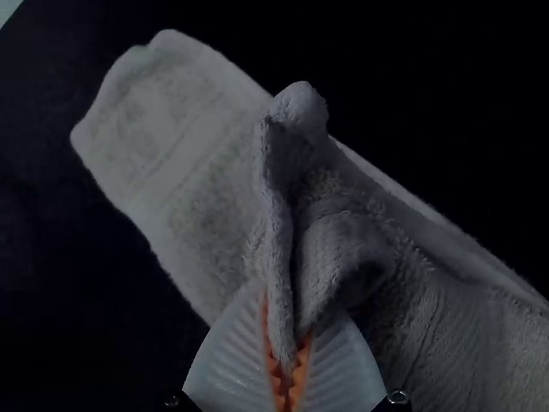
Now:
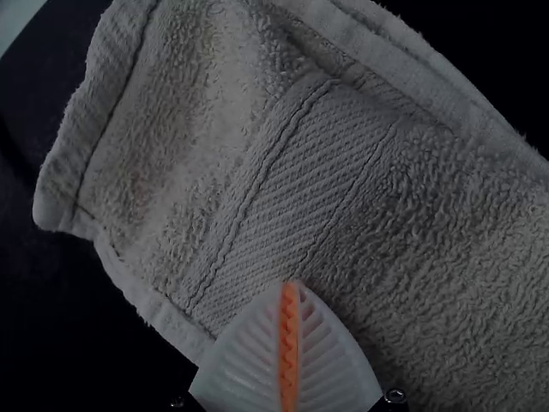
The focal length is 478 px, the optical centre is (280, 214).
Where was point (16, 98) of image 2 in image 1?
out of view
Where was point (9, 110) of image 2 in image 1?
out of view
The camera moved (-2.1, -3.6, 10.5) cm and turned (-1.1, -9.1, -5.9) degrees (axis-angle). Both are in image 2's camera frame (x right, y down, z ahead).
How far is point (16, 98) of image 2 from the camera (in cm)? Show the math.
In image 1: out of view, so can't triangulate
Depth ~ 29.7 cm
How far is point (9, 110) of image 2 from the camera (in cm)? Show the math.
In image 1: out of view, so can't triangulate
Depth ~ 29.8 cm
